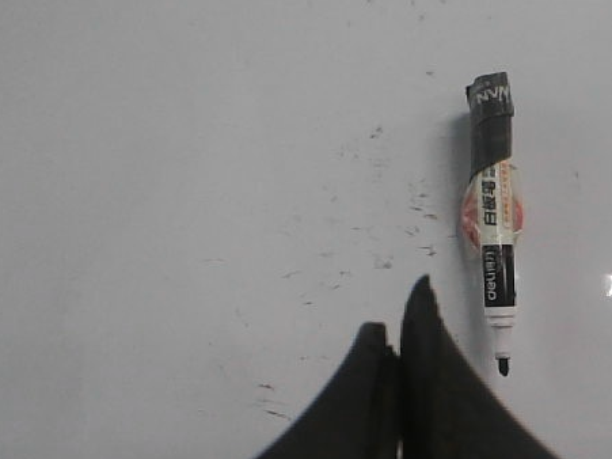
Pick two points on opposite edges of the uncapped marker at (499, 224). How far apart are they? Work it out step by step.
True size: about 2.9 cm
Opposite edges: (460, 224), (523, 224)
Size in pixels = 523 - 460 = 63 px
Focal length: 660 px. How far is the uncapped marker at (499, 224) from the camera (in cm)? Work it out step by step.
Depth = focal length * true size / size in pixels = 660 * 2.9 / 63 = 30.4 cm
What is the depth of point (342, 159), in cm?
33.6
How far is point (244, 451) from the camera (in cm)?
31.3
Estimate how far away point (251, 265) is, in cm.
32.9
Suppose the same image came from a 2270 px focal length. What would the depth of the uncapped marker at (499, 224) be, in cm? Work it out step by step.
Depth = focal length * true size / size in pixels = 2270 * 2.9 / 63 = 104.5 cm
